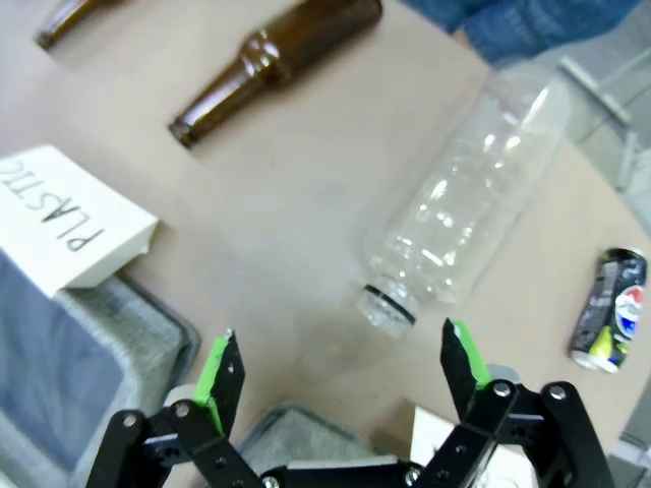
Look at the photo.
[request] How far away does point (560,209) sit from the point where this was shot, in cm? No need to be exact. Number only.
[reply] 30
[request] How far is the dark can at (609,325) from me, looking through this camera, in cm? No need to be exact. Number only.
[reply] 25
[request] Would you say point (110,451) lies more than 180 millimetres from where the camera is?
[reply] No.
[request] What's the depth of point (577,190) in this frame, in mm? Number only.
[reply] 303
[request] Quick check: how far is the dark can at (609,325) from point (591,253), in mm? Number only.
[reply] 80
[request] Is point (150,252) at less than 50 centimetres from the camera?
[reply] Yes.
